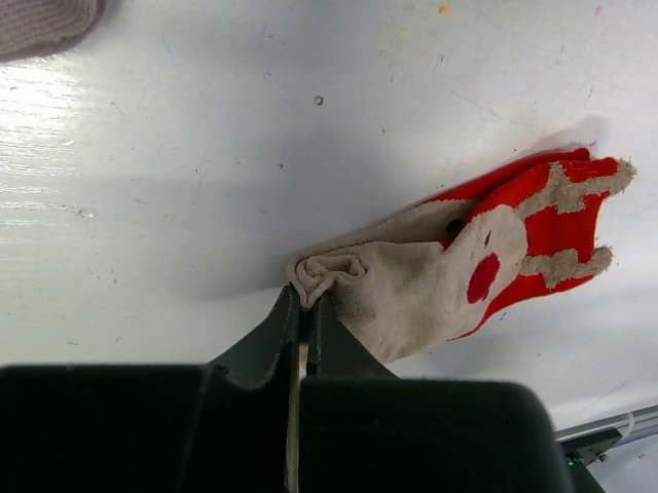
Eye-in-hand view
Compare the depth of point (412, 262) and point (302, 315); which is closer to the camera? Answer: Point (302, 315) sits closer.
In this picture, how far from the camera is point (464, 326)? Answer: About 18.0cm.
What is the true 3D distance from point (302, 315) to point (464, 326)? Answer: 9.7cm or so.
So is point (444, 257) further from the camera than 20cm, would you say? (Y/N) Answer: N
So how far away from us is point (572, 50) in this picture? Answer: 13.5cm or so.
